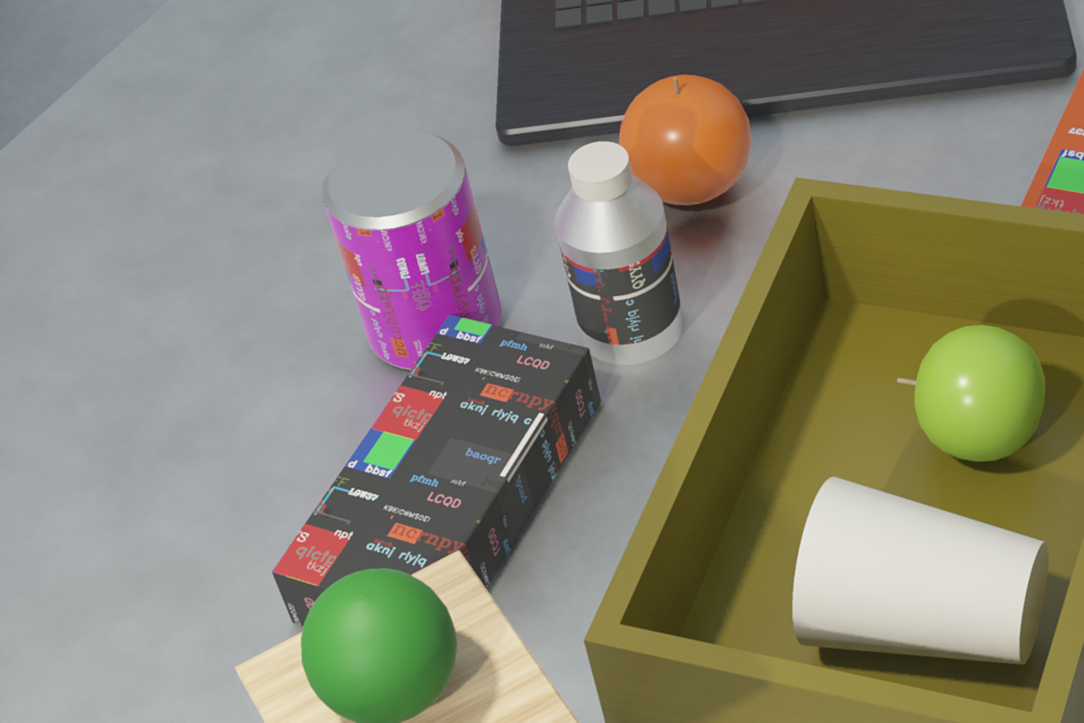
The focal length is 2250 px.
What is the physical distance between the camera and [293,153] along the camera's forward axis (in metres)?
1.342

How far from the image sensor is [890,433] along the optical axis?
1103mm

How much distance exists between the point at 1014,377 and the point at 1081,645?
0.168 m

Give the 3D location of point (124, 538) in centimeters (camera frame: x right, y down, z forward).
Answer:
(-21.3, 9.0, 114.7)

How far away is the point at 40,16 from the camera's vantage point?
9.839ft

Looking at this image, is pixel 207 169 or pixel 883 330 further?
pixel 207 169

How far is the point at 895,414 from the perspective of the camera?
111.1 centimetres

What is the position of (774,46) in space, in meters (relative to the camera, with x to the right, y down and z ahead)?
(0.136, -0.184, 1.315)

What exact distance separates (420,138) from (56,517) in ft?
0.892

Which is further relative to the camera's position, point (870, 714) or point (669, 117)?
point (669, 117)

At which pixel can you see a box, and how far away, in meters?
(448,460), 1.089 meters

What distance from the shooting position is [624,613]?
0.963m

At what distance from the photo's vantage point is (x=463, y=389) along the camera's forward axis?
112.2cm

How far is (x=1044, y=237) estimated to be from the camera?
1.087m

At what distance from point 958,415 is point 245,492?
0.365 meters

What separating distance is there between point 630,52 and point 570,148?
0.256 ft

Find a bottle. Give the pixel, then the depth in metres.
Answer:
(617, 259), 1.118 metres

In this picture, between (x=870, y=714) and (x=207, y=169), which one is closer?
(x=870, y=714)

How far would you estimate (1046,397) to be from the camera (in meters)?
1.102
